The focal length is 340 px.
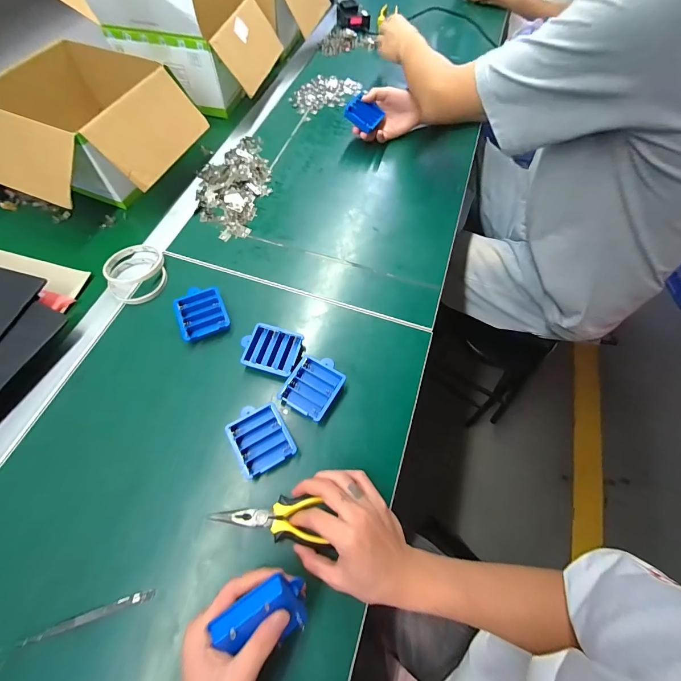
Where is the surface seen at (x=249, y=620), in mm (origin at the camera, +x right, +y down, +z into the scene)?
(-74, 226, 273)

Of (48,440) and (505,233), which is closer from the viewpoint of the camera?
(48,440)

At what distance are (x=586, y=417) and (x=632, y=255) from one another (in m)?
0.92

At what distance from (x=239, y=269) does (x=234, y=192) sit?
16.6 cm

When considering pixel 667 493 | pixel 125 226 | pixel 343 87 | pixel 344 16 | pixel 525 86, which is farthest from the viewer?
pixel 667 493

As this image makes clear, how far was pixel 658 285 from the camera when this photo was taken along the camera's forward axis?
0.63m

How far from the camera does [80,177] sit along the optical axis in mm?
550

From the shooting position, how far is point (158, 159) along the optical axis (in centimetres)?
56.7

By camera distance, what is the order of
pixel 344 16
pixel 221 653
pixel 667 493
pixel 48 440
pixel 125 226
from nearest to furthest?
pixel 221 653 → pixel 48 440 → pixel 125 226 → pixel 344 16 → pixel 667 493

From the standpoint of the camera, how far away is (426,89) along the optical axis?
56.8 centimetres

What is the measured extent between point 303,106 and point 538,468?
1284 mm

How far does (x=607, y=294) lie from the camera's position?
2.053 feet

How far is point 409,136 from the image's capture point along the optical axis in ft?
2.33

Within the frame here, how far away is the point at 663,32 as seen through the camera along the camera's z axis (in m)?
0.38

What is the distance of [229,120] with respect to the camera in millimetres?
741

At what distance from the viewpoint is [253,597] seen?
0.930 ft

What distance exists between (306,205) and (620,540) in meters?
1.41

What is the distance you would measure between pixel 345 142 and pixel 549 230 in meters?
0.43

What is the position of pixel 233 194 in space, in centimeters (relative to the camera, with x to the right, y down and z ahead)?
(-19.2, -26.3, 60.9)

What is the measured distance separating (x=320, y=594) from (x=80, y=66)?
0.95 metres

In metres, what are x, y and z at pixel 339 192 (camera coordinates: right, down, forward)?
(-0.003, -0.288, 0.657)

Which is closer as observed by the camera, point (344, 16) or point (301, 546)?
point (301, 546)

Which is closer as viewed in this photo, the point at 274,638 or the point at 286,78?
the point at 274,638
